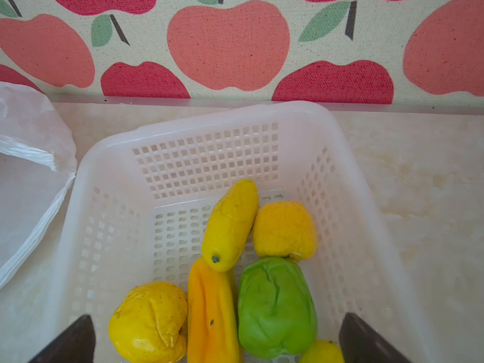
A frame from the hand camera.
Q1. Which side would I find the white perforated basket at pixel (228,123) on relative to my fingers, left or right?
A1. right

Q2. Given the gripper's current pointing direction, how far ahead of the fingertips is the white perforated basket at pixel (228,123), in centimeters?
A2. about 20.3cm

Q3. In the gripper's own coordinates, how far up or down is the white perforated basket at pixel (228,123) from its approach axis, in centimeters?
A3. up 2.1cm

